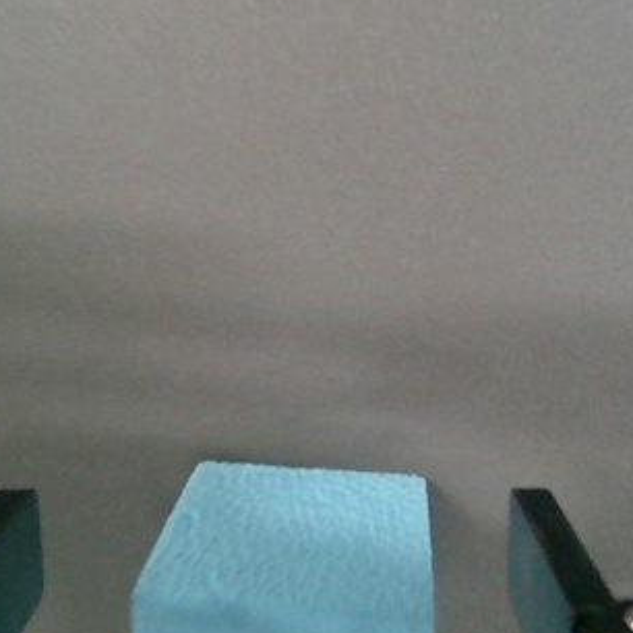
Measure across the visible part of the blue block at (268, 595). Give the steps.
True size ≈ 5.9 cm
Opposite edges: (133, 595), (433, 595)
Size in pixels = 433 − 133 = 300 px
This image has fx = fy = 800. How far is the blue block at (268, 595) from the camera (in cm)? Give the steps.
Depth = focal length × true size ÷ size in pixels = 800 × 5.9 ÷ 300 = 15.7 cm
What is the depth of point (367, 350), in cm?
20.2
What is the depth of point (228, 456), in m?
0.209
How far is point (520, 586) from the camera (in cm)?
14.0
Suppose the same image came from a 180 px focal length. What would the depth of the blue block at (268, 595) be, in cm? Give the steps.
Depth = focal length × true size ÷ size in pixels = 180 × 5.9 ÷ 300 = 3.5 cm
